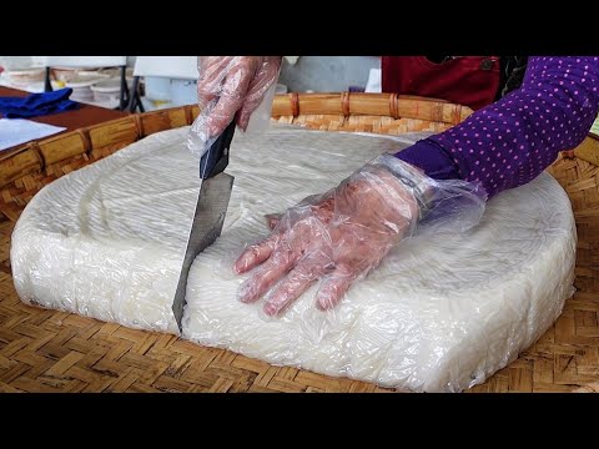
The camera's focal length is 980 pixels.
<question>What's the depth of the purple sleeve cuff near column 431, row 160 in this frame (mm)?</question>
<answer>1044 millimeters.</answer>
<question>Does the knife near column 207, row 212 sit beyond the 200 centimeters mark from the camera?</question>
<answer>No.</answer>
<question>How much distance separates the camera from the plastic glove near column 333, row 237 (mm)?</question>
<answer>976 millimeters.</answer>
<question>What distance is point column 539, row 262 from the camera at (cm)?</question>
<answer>100.0 centimeters.</answer>
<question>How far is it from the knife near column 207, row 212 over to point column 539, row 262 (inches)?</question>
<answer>13.7 inches.</answer>
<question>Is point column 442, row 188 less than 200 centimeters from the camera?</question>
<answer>Yes.</answer>
